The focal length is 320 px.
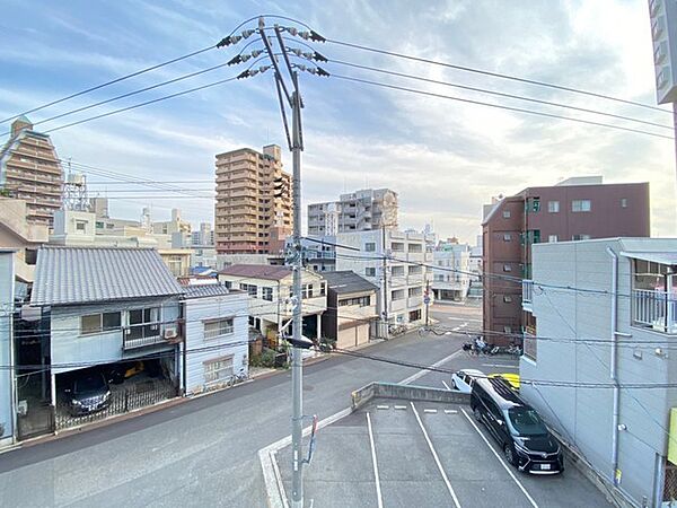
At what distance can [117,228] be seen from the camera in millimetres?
35344

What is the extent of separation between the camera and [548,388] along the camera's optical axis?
35.2ft

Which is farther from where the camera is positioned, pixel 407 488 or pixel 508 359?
pixel 508 359

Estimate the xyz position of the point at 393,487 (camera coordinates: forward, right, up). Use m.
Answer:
(7.82, 1.32, -5.64)

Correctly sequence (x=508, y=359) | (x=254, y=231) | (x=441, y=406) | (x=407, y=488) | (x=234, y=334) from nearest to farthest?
(x=407, y=488)
(x=441, y=406)
(x=234, y=334)
(x=508, y=359)
(x=254, y=231)

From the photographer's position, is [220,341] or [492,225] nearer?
[220,341]

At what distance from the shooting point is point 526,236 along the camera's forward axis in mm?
20859

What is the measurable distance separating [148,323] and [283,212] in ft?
149

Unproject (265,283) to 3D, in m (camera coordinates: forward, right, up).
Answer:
(19.94, -4.49, -1.84)

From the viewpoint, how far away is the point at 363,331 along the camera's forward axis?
22.9 metres

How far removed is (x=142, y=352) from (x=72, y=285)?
3.44 metres

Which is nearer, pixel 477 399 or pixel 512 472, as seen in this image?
pixel 512 472

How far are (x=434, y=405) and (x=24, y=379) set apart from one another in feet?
52.4

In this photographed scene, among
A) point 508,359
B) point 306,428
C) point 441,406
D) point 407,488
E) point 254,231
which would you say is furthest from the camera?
point 254,231

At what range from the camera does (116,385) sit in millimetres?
13859

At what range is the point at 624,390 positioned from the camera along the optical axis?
7625 mm

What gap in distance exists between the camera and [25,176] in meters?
42.2

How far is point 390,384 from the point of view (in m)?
13.6

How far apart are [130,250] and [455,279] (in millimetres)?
38201

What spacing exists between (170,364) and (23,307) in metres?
5.61

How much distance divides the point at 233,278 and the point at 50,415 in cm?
1286

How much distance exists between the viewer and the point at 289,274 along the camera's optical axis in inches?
759

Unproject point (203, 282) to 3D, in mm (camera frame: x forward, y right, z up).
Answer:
(17125, -7143, -1524)
